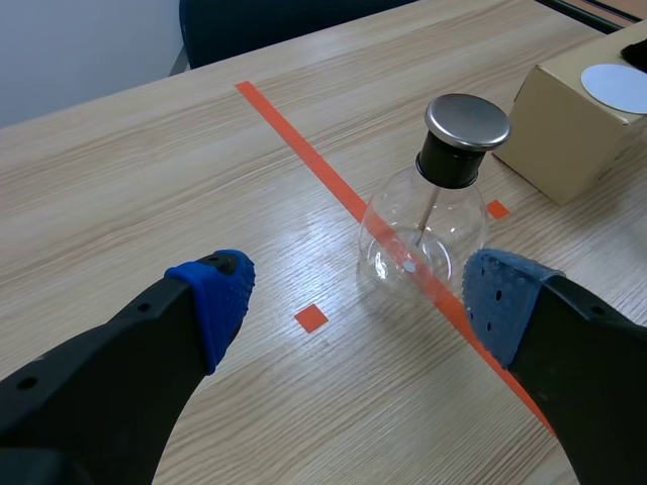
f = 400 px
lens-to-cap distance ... 0.221 meters
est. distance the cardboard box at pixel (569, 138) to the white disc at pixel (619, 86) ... 0.055 meters
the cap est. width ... 0.056 meters
